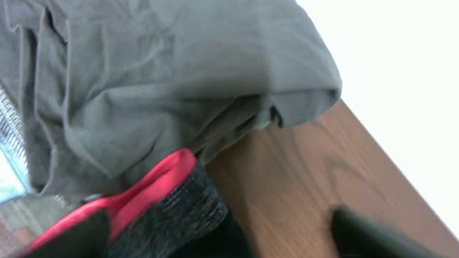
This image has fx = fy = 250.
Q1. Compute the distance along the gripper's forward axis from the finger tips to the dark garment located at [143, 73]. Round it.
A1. around 9 cm

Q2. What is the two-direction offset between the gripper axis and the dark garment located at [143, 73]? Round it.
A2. left: 5 cm, up: 3 cm

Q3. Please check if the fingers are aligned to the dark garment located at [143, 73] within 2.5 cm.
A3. no

